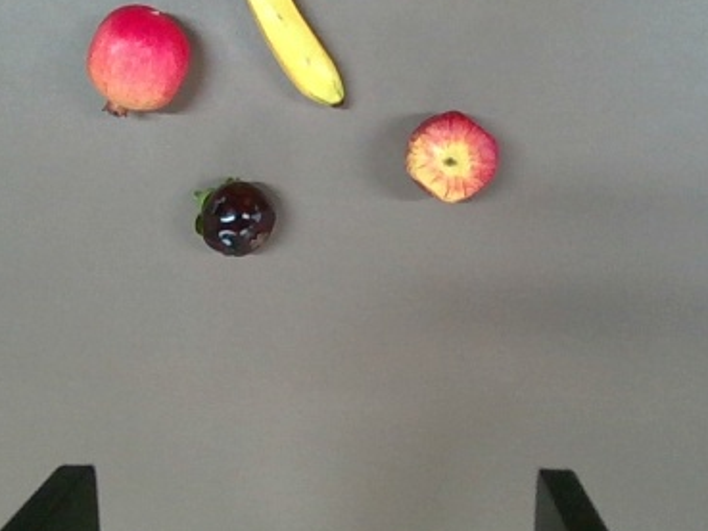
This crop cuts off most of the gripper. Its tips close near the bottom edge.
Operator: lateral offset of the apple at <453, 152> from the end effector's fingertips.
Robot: That's 77 mm right.
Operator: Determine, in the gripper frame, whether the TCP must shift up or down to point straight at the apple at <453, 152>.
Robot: Move up.
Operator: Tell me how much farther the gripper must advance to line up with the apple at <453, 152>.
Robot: Around 401 mm to go.
